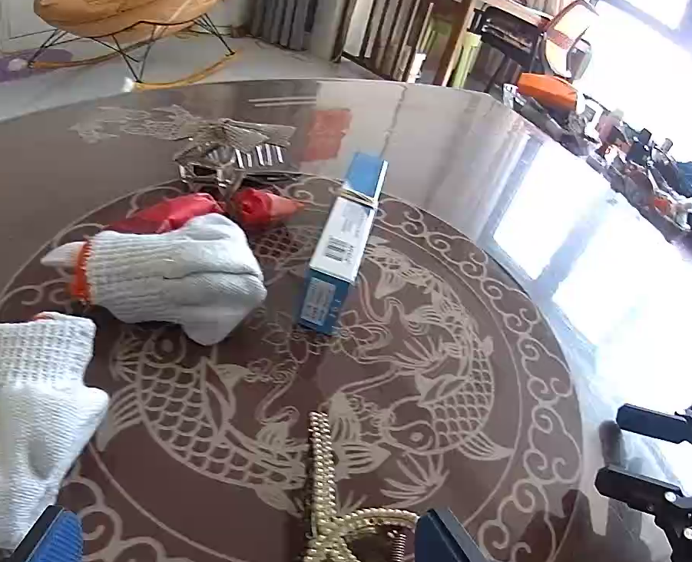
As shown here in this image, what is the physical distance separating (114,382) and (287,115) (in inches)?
14.31

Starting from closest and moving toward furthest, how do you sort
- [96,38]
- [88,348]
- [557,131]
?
[88,348] < [557,131] < [96,38]

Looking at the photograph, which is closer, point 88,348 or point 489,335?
point 88,348

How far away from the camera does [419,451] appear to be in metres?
0.227

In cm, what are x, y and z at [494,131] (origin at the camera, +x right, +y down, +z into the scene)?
(23.4, -23.6, 68.6)

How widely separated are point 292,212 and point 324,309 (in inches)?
3.31

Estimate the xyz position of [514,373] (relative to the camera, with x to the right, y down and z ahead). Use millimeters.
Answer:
(113, 55, 294)

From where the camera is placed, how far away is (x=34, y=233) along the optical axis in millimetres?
258

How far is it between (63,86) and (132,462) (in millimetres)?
1967

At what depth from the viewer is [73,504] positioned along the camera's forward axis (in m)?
0.152

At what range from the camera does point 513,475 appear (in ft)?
0.771

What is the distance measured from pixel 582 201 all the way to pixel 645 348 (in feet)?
0.926

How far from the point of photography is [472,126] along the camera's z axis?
660 millimetres

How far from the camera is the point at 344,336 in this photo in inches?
10.55

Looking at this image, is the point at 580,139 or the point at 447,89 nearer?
the point at 447,89

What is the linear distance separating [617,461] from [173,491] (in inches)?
11.17

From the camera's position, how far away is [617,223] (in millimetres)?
614

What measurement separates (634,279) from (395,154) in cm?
31.2

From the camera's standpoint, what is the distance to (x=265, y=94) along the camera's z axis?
51.5cm

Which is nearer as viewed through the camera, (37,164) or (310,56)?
(37,164)

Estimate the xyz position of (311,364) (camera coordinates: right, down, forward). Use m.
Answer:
(-0.018, 0.044, 0.246)

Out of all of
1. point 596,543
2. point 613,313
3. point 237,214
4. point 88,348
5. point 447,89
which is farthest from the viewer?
point 447,89

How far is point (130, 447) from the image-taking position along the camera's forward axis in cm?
18.0
